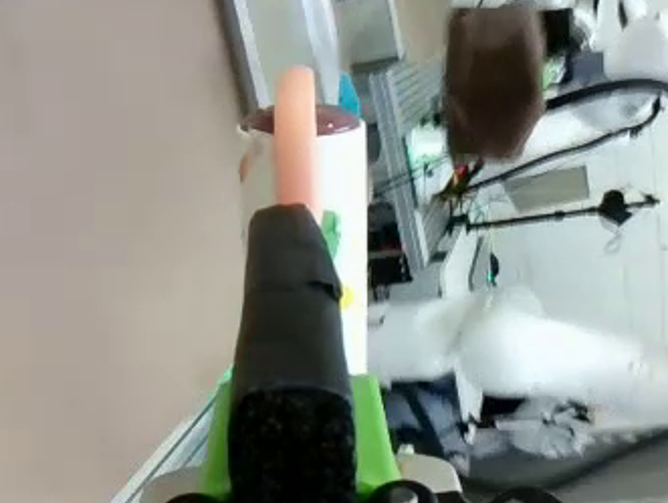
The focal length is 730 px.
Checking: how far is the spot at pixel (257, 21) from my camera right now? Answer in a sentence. It's roughly 80.9 centimetres from the lens.
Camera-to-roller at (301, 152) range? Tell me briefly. Approximately 19.9 centimetres.
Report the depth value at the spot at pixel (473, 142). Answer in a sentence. I'd say 66.6 centimetres.
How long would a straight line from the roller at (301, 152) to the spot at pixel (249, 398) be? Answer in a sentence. It comes to 9.9 centimetres.
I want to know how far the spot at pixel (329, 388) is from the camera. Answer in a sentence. The camera is 11.4 centimetres from the spot at pixel (329, 388).
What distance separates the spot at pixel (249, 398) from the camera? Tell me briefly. 11.4 centimetres or so.
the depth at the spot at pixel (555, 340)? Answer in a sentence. It's 95.4 centimetres away.
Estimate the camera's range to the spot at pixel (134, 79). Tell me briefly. About 56.5 centimetres.
